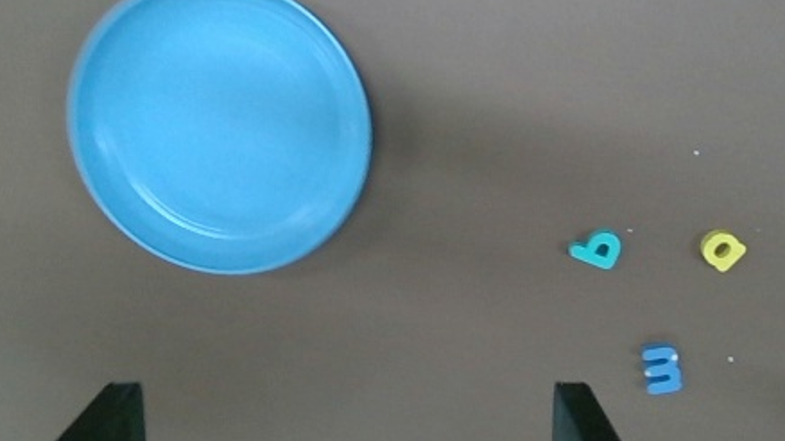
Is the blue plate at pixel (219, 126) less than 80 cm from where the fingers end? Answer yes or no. yes
